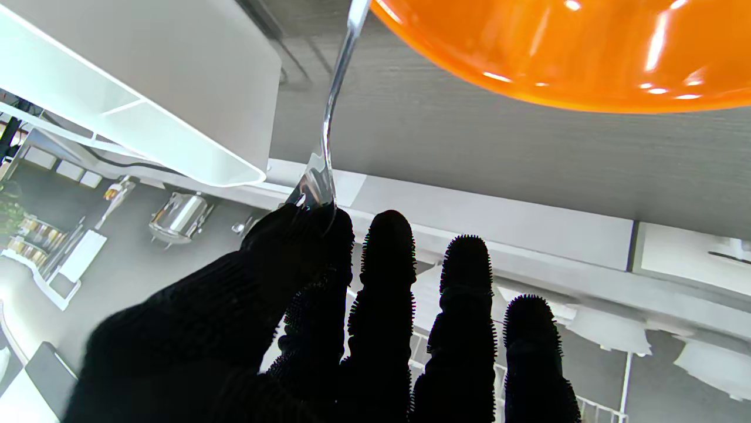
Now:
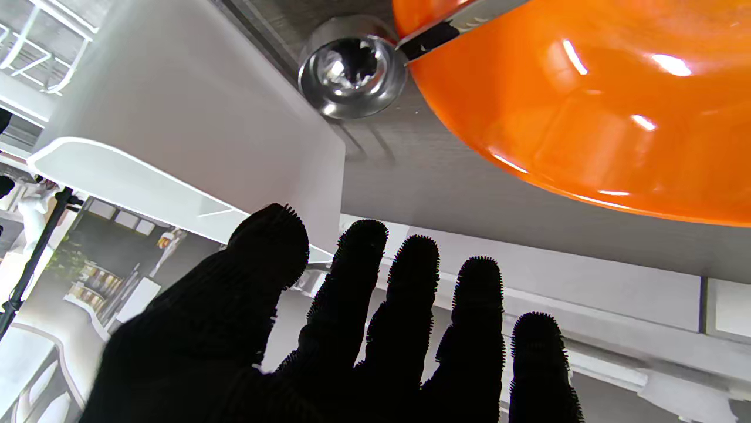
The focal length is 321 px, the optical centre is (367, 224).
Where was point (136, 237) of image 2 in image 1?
[80, 188]
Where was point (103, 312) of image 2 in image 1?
[45, 267]
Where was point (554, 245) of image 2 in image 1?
[502, 191]
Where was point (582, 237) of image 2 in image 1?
[527, 179]
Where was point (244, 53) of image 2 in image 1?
out of view
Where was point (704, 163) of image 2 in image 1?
[618, 43]
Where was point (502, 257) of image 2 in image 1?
[453, 204]
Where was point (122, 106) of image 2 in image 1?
out of view
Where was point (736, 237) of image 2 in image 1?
[663, 172]
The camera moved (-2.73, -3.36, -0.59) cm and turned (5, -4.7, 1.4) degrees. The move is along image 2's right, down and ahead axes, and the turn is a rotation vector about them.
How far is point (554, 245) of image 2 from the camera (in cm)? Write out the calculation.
Match in image 1: (502, 191)
Lens distortion: small
Corrected for the turn = (502, 191) rotated by (-5, 4.7, -1.4) degrees = (533, 215)
Shift in y = 215 − 245 = -30 px
Pixels from centre = 215 − 224 = -9 px
Depth = (focal length × move down − pixels from centre × move ahead) / shift = (321 × (-3.36) − (-9) × (-0.59)) / (-30) = (-1078.56 − 5.31) / (-30) = -1083.87 / (-30) = 36.1 cm
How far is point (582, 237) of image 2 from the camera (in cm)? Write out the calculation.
Match in image 1: (527, 179)
Lens distortion: small
Corrected for the turn = (527, 179) rotated by (-5, 4.7, -1.4) degrees = (559, 202)
Shift in y = 202 − 237 = -35 px
Pixels from centre = 202 − 224 = -22 px
Depth = (focal length × move down − pixels from centre × move ahead) / shift = (321 × (-3.36) − (-22) × (-0.59)) / (-35) = (-1078.56 − 12.98) / (-35) = -1091.54 / (-35) = 31.2 cm
